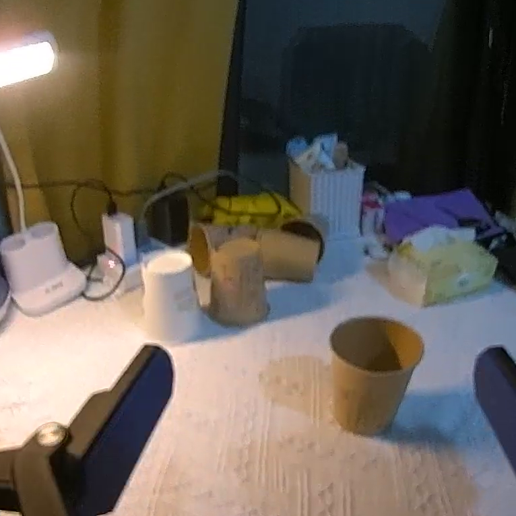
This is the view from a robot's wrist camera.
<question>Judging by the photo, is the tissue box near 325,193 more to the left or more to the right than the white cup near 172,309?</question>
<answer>right</answer>
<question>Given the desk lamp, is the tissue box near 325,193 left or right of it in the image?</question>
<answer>right</answer>
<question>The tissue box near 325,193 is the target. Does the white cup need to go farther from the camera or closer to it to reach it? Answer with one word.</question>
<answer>farther</answer>
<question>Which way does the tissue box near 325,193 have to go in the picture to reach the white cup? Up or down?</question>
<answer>down</answer>
